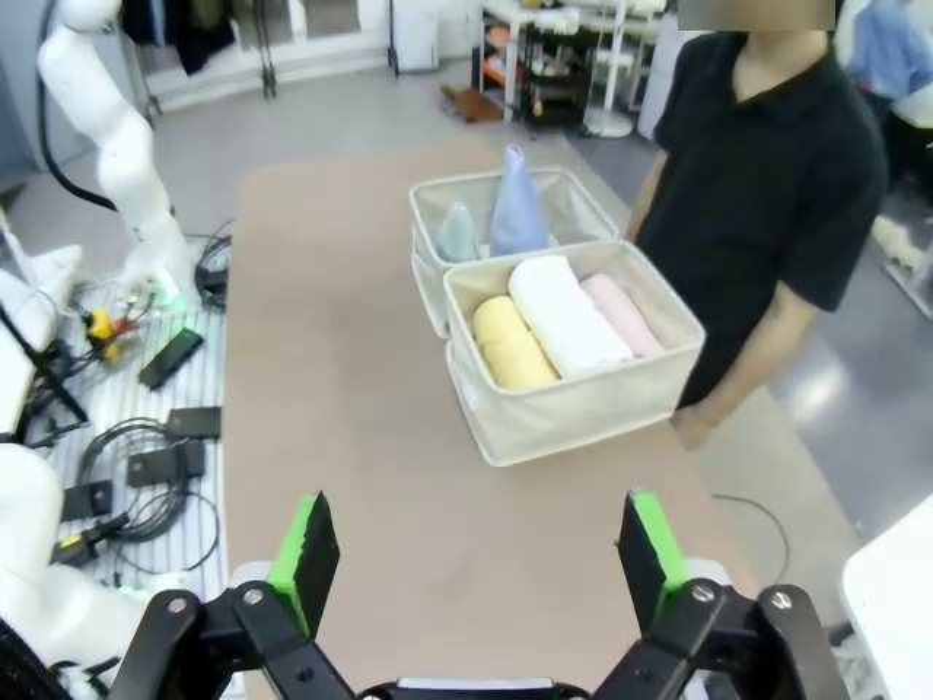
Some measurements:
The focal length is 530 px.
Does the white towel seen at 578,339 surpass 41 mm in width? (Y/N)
Y
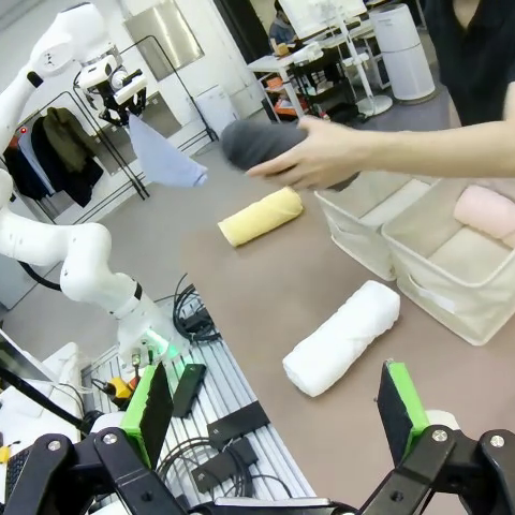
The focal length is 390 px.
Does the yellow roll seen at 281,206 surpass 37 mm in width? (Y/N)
Y
